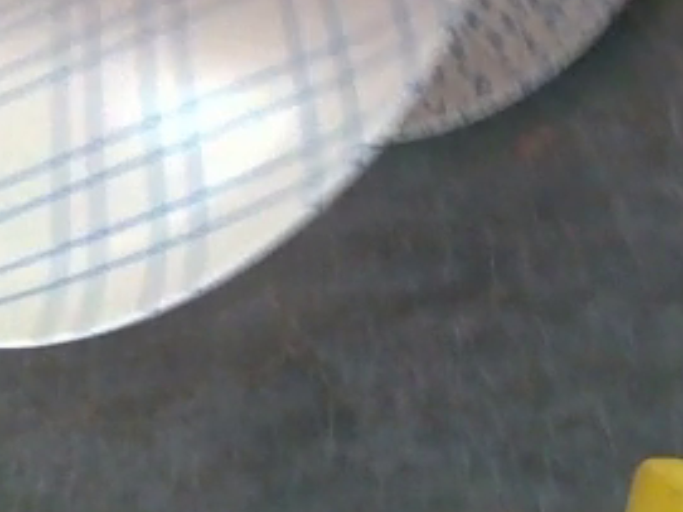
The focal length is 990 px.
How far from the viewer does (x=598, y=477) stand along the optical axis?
0.393 metres

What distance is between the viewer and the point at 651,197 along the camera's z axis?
0.422 metres

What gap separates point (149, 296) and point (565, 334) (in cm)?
21.7

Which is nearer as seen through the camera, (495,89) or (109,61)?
(109,61)

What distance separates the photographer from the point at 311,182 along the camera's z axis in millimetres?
250

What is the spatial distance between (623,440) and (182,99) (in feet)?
0.720

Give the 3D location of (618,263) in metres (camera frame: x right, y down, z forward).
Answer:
(0.113, 0.002, 0.419)

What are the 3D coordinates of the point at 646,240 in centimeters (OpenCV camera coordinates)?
(12.4, -0.7, 41.7)

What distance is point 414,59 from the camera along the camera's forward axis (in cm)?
25.1

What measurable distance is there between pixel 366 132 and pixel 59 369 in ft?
1.152

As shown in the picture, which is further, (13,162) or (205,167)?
(13,162)

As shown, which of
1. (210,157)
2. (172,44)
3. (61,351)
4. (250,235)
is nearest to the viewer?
(250,235)

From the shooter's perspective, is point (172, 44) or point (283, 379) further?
point (283, 379)

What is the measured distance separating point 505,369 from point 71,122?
215 mm

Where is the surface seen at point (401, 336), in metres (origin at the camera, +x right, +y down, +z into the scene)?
(0.026, 0.035, 0.454)

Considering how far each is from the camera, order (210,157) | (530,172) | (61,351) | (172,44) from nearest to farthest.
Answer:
(210,157)
(172,44)
(530,172)
(61,351)

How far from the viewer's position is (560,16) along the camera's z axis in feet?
1.482

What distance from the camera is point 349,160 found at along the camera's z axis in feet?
0.813

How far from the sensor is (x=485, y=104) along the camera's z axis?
1.487ft

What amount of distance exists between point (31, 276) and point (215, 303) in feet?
0.779

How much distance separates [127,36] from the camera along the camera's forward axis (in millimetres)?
310

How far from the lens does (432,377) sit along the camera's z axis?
44.0 cm
